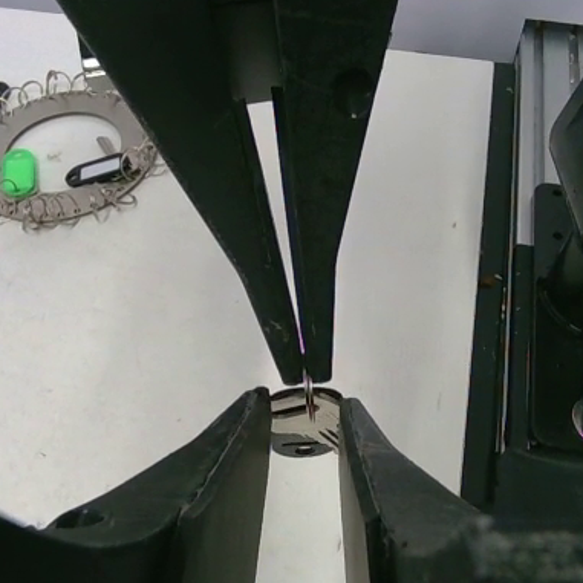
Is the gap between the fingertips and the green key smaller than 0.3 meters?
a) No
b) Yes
a
